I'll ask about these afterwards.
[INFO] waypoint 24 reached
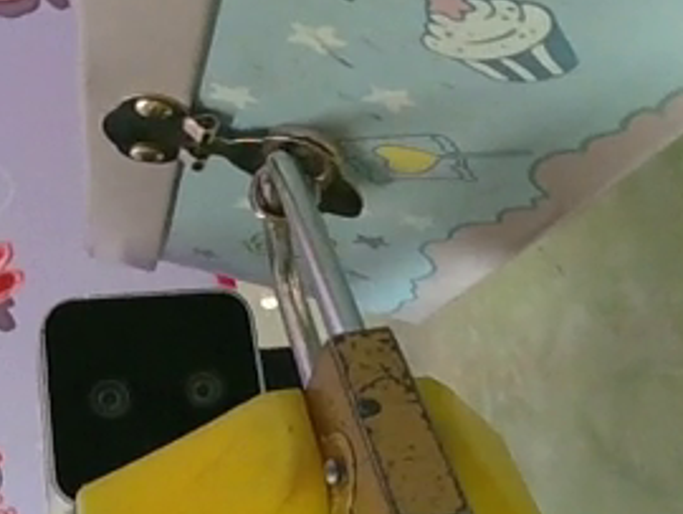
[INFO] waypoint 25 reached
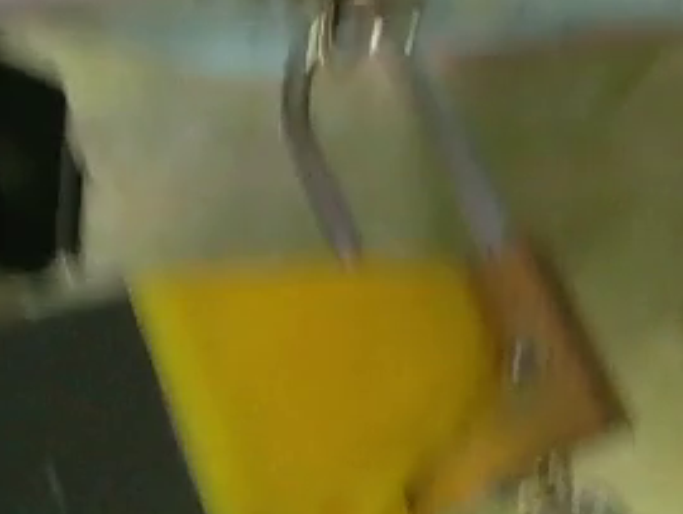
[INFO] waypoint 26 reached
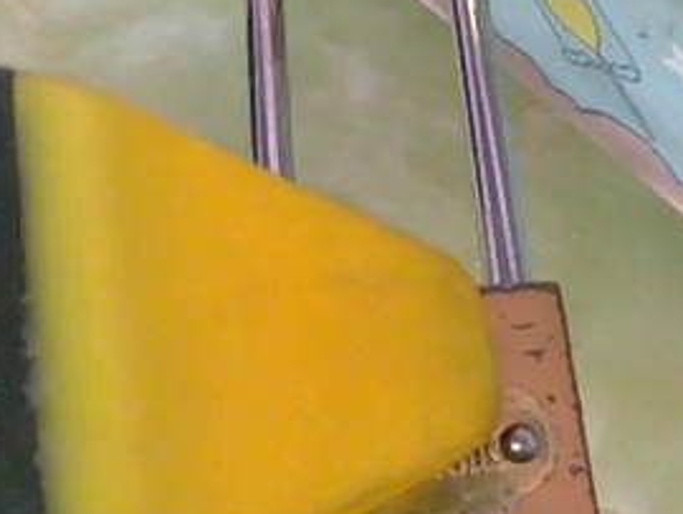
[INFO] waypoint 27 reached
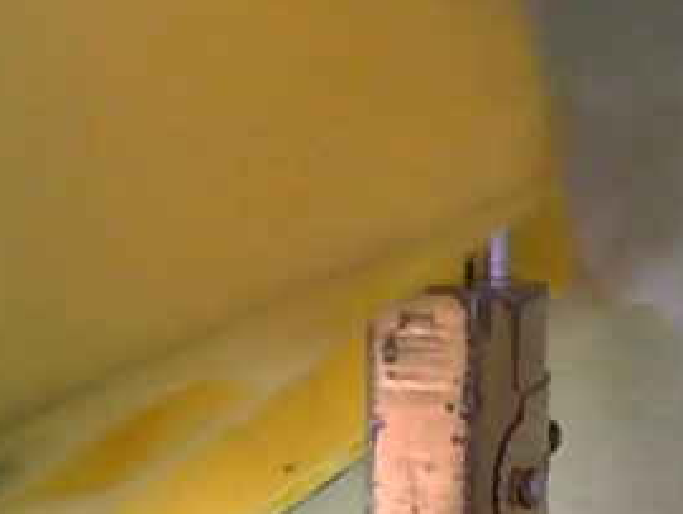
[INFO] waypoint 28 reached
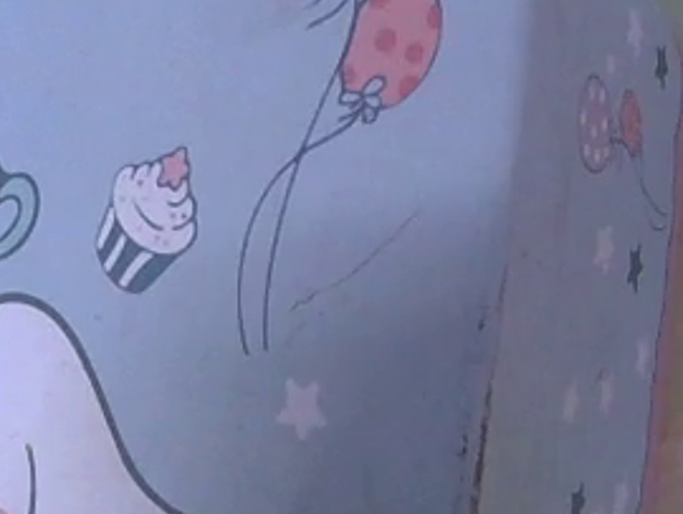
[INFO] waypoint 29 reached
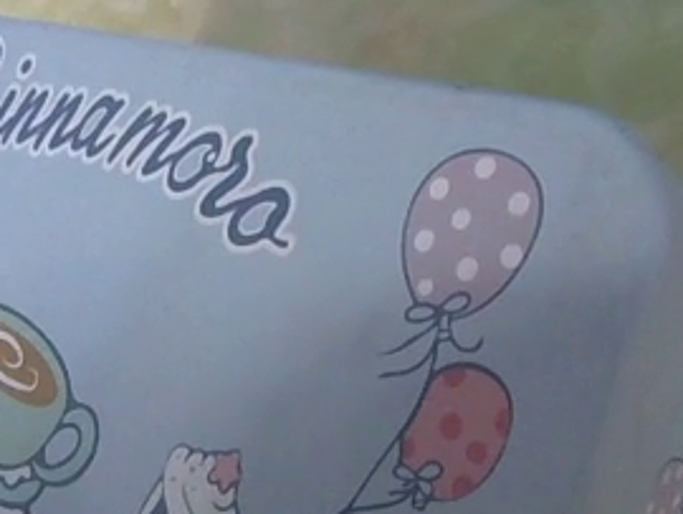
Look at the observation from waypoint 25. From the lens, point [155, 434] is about 11 cm away.
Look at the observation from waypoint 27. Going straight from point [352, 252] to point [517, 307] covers 2 cm.
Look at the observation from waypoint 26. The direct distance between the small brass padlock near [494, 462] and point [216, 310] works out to 3 cm.
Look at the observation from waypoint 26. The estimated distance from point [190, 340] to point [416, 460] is 2 cm.
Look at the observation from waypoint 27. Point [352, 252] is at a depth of 5 cm.
